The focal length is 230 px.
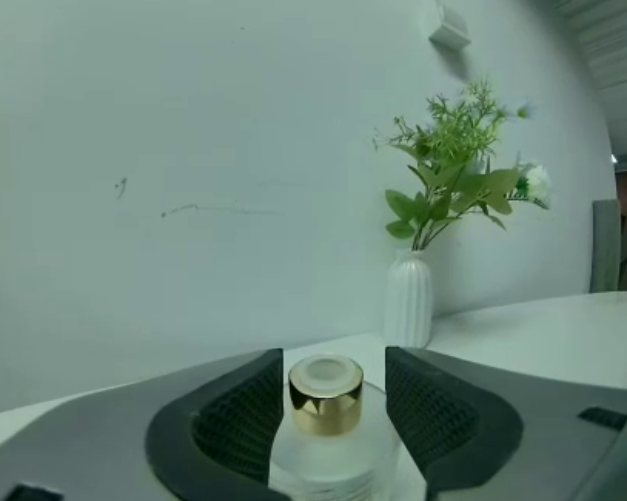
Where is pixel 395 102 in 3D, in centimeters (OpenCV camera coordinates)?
(13.8, -25.7, 34.2)

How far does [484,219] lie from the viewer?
1.373 ft

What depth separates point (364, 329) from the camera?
1.165ft

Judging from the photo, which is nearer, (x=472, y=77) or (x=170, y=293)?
(x=170, y=293)

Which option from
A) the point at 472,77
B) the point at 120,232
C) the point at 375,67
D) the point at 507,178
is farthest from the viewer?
the point at 472,77

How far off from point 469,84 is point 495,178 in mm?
380

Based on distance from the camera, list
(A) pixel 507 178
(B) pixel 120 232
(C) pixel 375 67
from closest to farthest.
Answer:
1. (A) pixel 507 178
2. (B) pixel 120 232
3. (C) pixel 375 67

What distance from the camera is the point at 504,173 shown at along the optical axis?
0.20 m

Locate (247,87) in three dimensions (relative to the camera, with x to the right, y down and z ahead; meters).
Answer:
(-0.101, -0.234, 0.289)

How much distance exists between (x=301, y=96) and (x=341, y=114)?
6.7 centimetres

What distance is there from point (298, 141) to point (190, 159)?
0.495ft

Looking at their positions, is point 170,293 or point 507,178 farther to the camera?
point 170,293

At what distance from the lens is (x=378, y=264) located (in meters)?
0.35

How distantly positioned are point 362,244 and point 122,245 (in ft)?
1.13

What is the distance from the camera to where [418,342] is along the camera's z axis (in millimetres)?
286

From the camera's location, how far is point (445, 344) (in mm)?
293

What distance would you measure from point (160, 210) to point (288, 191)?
6.91 inches

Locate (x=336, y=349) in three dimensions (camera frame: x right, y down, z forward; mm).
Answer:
(31, 139, 313)

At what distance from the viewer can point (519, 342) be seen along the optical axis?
259 mm

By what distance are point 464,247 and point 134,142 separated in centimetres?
58.4

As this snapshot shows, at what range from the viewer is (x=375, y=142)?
0.34 metres

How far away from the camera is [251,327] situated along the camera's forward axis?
31.9cm
